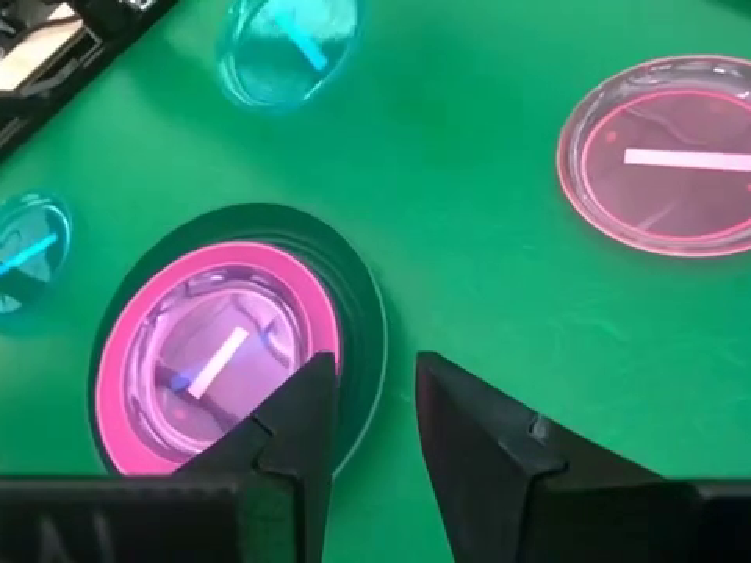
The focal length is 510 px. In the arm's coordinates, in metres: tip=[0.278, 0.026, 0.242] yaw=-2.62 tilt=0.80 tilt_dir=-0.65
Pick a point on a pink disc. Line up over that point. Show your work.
Pink disc: pixel (226, 321)
Spot straight below the gripper: (485, 441)
Offset right in the picture ≈ -0.176 m
Offset up in the picture ≈ 0.089 m
Picture right, in the arm's axes = (cos(yaw), sin(yaw)) = (cos(-2.62), sin(-2.62)) = (-0.867, -0.498)
Picture up, in the arm's axes = (-sin(yaw), cos(yaw)) = (0.498, -0.867)
Move = offset right * picture right + offset up * picture up = -0.176 * (-0.867, -0.498) + 0.089 * (0.498, -0.867) = (0.197, 0.010) m
New position = tip + move = (0.278, 0.026) + (0.197, 0.010) = (0.475, 0.036) m
Length of the move = sqrt(0.197^2 + 0.010^2) = 0.197 m
Lined up to begin with (within 0.02 m)? 0.197 >= 0.02, so no
